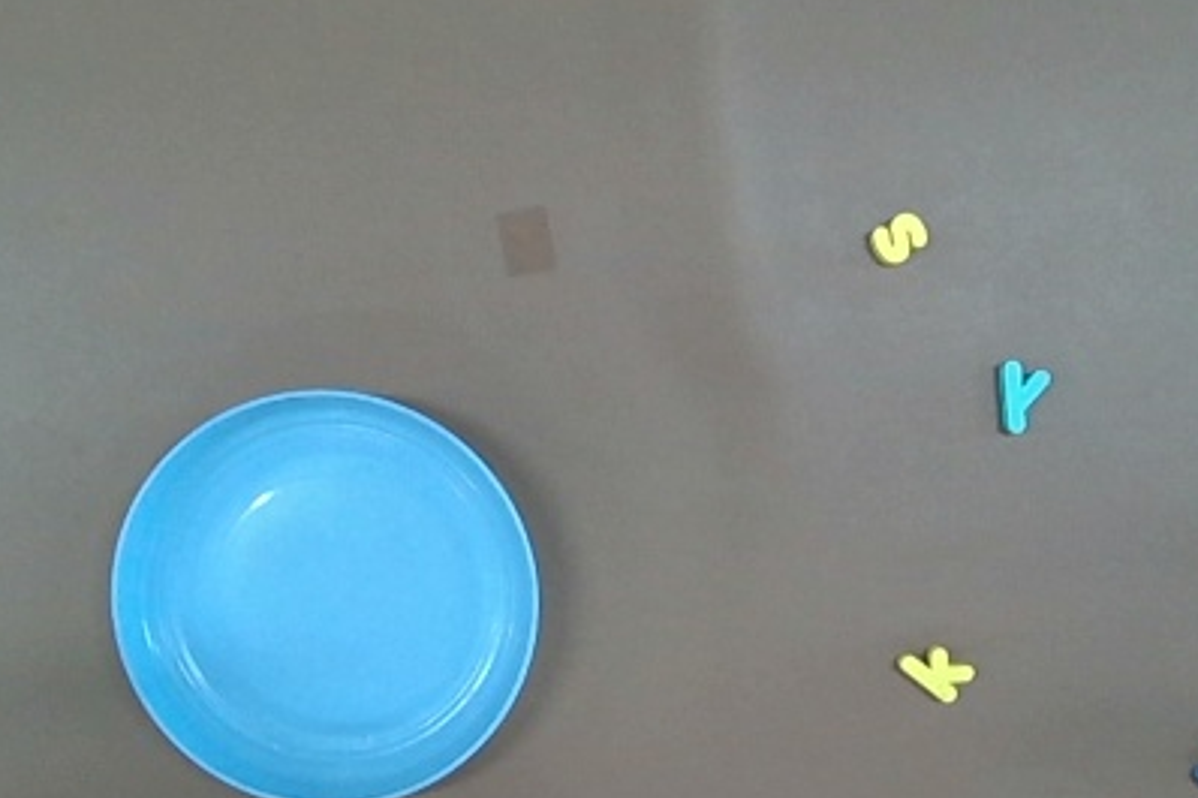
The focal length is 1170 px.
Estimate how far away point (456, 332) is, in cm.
55.8
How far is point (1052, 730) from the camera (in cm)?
58.8
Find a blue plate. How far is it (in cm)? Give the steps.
Location: (326, 600)
Edge pixels: (112, 599), (540, 599)
Span in the image = 540 - 112 = 428 px
Actual span ≈ 19.8 cm
Depth = focal length * actual span / span in the image = 1170 * 19.8 / 428 = 54.1 cm
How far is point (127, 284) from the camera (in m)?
0.551
